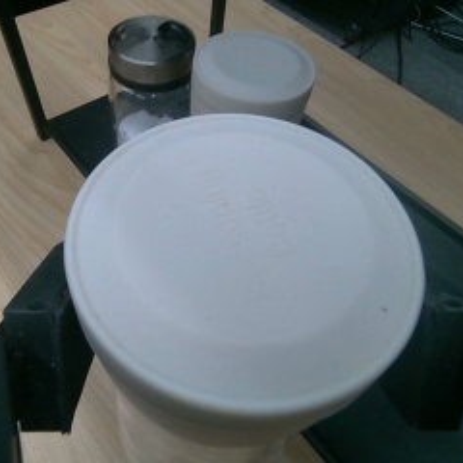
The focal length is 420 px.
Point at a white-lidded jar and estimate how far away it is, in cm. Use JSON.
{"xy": [251, 76], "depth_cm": 18.3}
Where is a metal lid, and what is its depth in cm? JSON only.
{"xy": [151, 66], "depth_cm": 24.2}
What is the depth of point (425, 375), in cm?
7.0
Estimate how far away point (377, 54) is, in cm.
165.2
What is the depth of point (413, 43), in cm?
170.7
